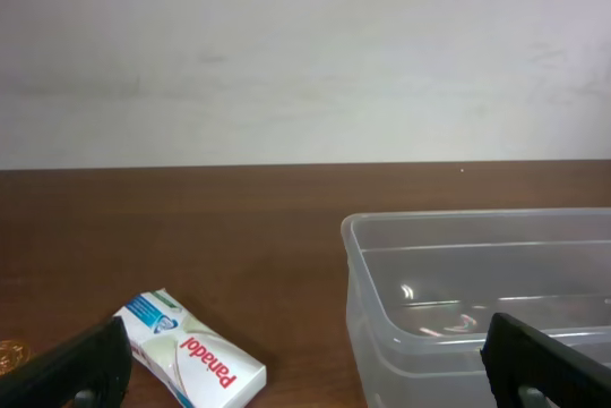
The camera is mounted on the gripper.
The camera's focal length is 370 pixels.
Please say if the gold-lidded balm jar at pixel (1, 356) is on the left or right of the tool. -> Pretty sure it's left.
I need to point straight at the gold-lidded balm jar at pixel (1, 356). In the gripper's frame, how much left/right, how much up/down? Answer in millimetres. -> Shift 189mm left and 109mm down.
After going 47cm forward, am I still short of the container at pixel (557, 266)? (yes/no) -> No
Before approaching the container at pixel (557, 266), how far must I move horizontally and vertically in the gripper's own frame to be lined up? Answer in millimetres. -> You'd move 233mm right and 132mm down.
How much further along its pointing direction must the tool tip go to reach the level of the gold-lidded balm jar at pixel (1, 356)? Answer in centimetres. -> Looks like 8.8cm.
